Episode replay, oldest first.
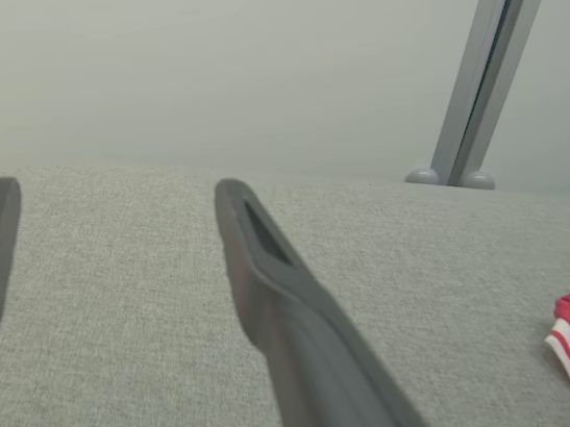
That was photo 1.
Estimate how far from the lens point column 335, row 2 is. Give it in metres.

0.628

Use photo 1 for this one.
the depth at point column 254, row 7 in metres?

0.622

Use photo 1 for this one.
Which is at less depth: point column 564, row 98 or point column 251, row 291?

point column 251, row 291

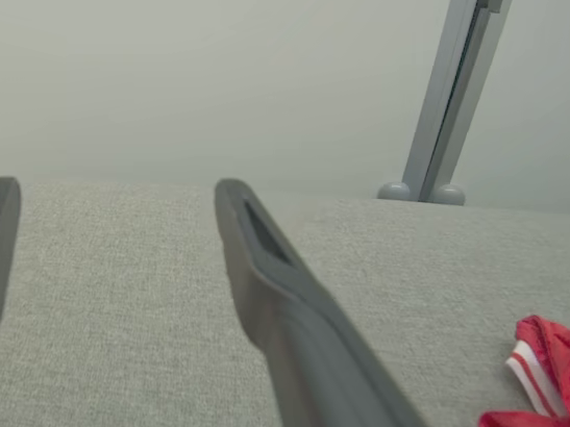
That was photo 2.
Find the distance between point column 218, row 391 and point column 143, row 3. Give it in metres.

0.508

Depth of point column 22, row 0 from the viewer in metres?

0.570

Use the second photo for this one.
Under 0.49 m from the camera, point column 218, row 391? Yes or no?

yes

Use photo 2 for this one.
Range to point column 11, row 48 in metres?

0.600

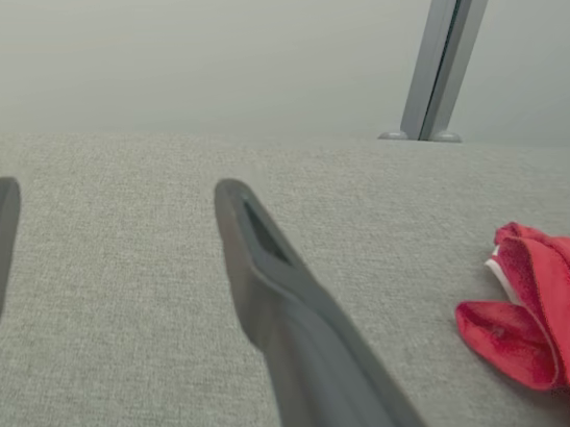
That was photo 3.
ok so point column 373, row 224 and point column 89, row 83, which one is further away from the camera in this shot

point column 89, row 83

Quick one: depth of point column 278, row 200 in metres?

0.349

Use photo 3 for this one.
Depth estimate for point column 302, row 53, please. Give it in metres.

0.692

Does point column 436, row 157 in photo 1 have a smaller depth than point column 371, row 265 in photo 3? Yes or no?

no

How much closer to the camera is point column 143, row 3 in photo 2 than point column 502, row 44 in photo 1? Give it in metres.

0.093

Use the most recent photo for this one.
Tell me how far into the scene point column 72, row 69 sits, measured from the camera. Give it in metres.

0.666

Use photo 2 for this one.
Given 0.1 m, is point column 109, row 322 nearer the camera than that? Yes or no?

no

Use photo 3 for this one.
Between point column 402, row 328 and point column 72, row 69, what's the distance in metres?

0.587

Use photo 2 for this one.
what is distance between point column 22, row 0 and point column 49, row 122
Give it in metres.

0.172

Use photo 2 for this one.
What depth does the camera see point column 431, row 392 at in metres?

0.268

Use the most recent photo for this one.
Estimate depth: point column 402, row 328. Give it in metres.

0.267

